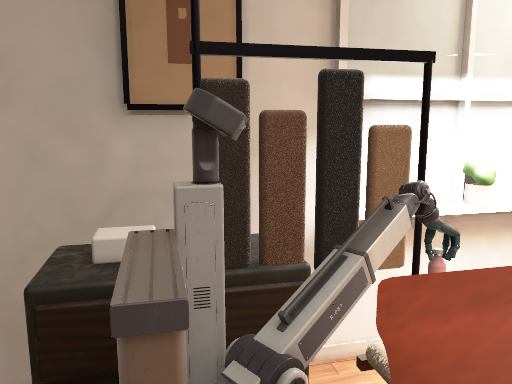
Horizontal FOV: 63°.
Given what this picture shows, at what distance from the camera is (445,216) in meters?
2.636

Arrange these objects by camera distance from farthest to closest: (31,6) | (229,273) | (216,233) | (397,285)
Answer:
(31,6)
(229,273)
(216,233)
(397,285)

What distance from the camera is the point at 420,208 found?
121.1 cm

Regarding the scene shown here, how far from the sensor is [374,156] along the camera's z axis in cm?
150.3

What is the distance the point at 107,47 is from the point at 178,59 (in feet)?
1.153

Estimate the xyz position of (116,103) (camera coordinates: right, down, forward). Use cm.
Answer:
(-71.3, -45.2, 213.5)

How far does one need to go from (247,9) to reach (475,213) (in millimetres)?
1888

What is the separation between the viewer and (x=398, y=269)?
2.681 metres

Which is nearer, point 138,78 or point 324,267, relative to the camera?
point 324,267

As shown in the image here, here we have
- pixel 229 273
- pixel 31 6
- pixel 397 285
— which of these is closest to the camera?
pixel 397 285

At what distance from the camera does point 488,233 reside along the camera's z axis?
2.801 m

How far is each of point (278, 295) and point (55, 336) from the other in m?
0.726

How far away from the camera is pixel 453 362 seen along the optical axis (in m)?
0.602

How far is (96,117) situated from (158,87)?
349mm

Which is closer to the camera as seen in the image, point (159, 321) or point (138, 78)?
point (159, 321)

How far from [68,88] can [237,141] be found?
45.97 inches

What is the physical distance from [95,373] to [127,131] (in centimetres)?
122.6

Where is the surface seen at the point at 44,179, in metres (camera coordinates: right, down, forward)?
(-1.070, -0.063, 2.112)

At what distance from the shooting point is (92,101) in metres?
2.108

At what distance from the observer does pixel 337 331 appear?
2.647m

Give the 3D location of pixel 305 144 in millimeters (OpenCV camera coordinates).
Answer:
(170, -164, 1438)

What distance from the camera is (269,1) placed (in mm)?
2234

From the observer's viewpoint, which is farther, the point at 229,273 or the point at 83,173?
the point at 83,173
